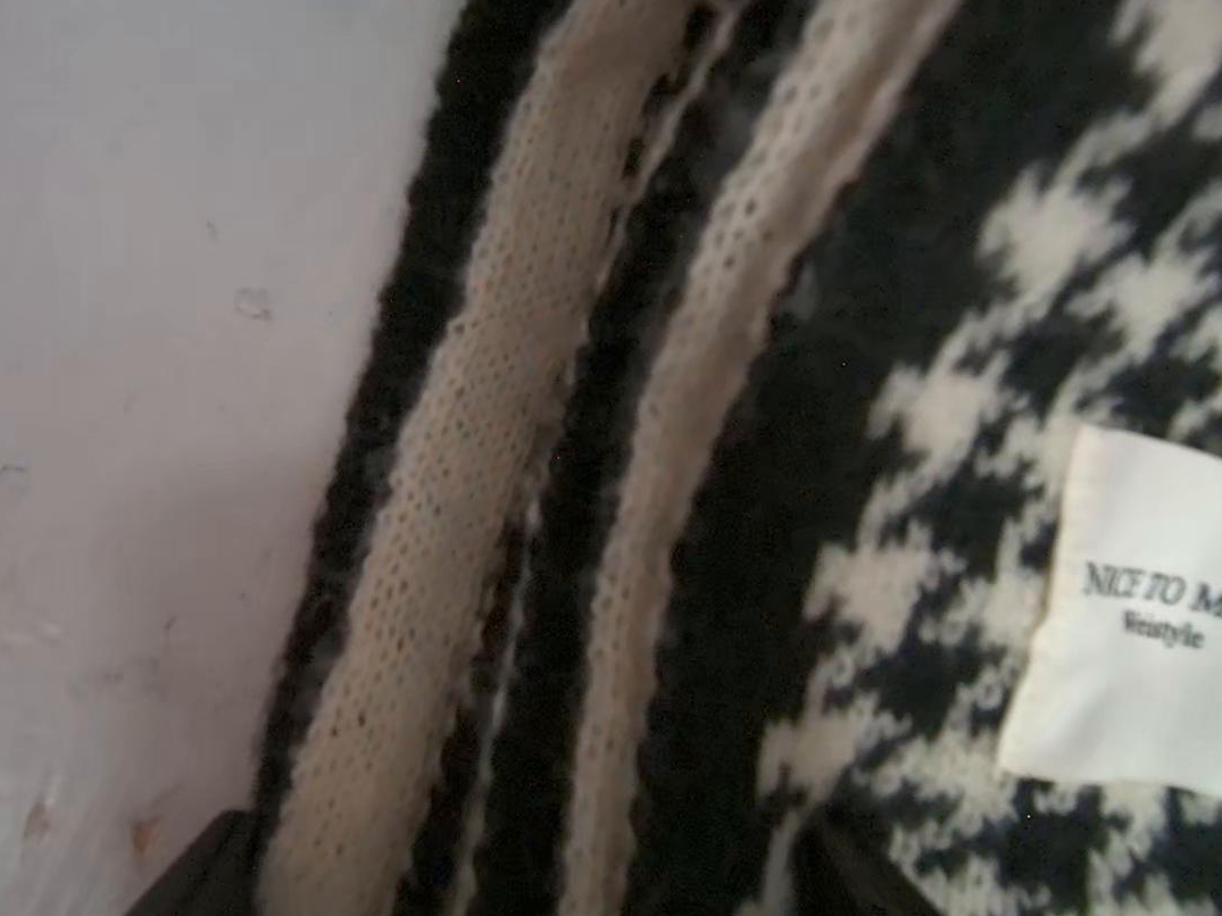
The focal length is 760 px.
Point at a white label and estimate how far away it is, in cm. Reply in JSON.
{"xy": [1156, 607], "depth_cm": 9.5}
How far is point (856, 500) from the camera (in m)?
0.073
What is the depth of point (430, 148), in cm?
9.8
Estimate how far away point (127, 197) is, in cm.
9.4
